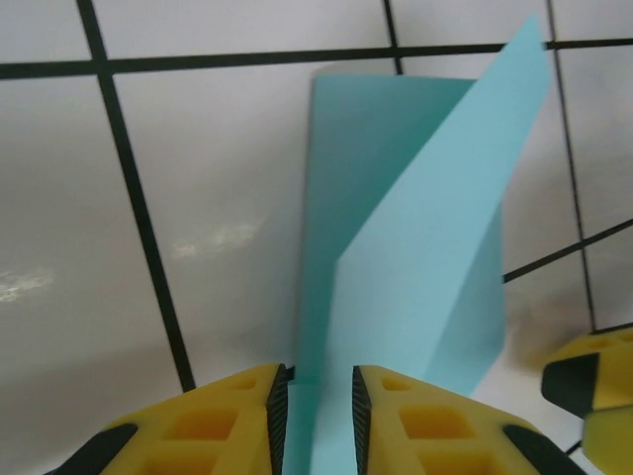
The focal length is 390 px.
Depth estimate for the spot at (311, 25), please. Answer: 13.0 cm
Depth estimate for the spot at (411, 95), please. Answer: 14.8 cm
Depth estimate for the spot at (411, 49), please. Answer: 14.9 cm
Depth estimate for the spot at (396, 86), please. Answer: 14.5 cm
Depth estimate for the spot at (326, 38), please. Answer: 13.2 cm
